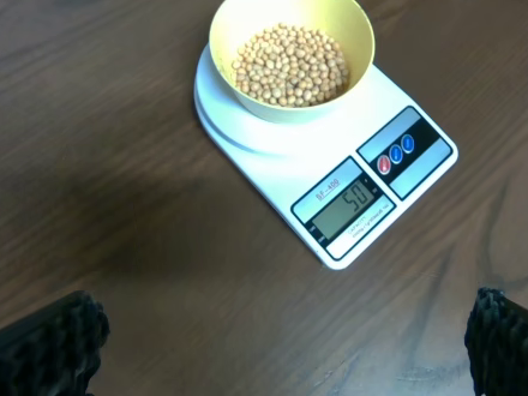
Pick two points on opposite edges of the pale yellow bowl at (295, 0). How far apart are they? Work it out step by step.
Physical size ≈ 11.5 cm
Opposite edges: (227, 81), (360, 7)
Apparent size = √((360 − 227)² + (81 − 7)²) = 152 px
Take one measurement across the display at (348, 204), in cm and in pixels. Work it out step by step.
Physical size ≈ 4.9 cm
Opposite edges: (320, 229), (366, 189)
Apparent size = √((366 − 320)² + (229 − 189)²) = 61 px
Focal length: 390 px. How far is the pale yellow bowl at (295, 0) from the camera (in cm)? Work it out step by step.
Depth = focal length × physical size ÷ apparent size = 390 × 11.5 ÷ 152 = 29.5 cm
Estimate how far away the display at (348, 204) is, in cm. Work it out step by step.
Depth = focal length × physical size ÷ apparent size = 390 × 4.9 ÷ 61 = 31.3 cm
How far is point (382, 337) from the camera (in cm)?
28.7
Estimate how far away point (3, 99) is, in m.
0.35
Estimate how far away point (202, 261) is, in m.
0.30
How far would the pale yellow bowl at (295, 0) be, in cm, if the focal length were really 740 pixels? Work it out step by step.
Depth = focal length × physical size ÷ apparent size = 740 × 11.5 ÷ 152 = 56.0 cm
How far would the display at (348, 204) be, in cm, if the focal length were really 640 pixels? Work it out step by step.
Depth = focal length × physical size ÷ apparent size = 640 × 4.9 ÷ 61 = 51.4 cm
